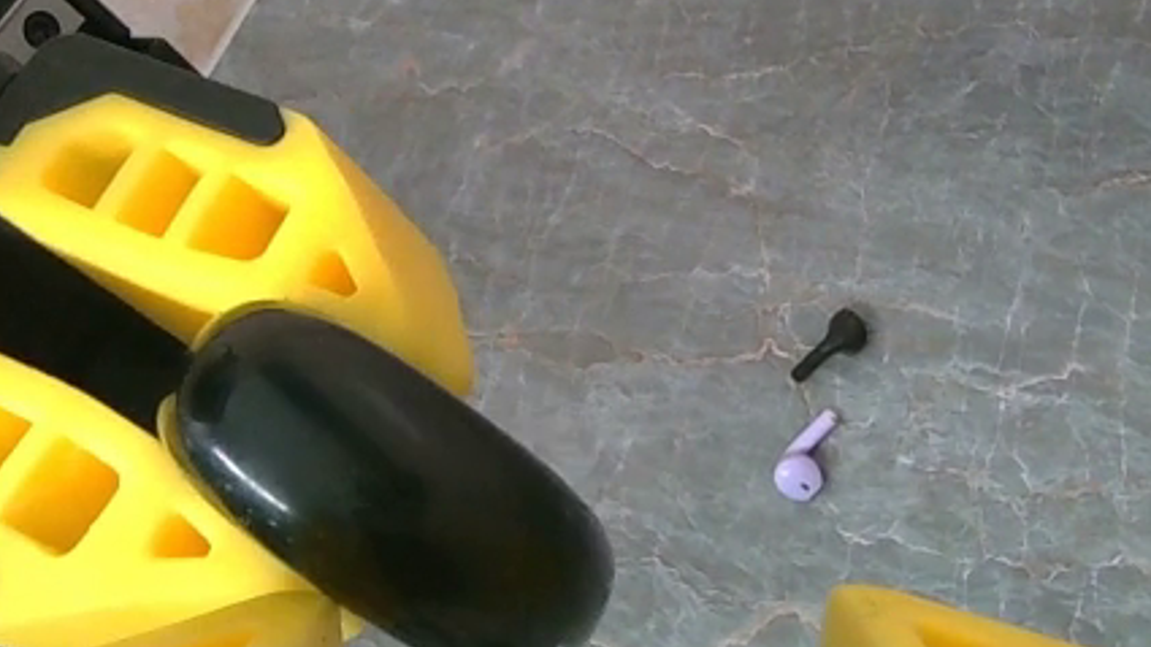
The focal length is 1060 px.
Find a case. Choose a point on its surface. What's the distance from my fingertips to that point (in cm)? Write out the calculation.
Where the fingertips would meet: pixel (581, 632), depth ≈ 9.3 cm
Case: pixel (391, 488), depth ≈ 9.4 cm
Forward = object depth − fingertip depth = 9.4 − 9.3 = 0.1 cm
Right of the fingertips ≈ -1.7 cm
Down from the fingertips ≈ -1.3 cm
Straight-line distance = √(forward² + right² + down²) = √(0.1² + (-1.7)² + (-1.3)²) = 2.1 cm
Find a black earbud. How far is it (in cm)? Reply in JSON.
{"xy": [832, 342], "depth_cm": 37.3}
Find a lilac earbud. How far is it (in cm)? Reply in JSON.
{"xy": [805, 461], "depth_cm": 36.7}
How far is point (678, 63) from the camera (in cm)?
46.9
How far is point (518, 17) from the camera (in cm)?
53.7
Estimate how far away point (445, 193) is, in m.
0.52
